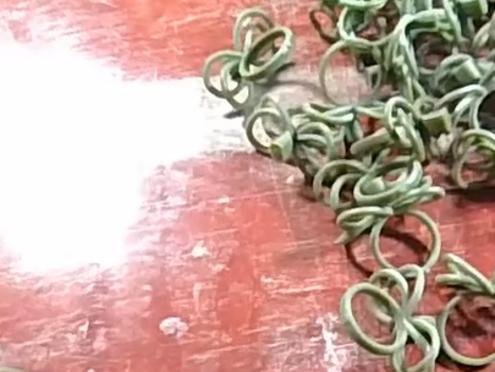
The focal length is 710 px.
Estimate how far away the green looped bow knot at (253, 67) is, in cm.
25.3
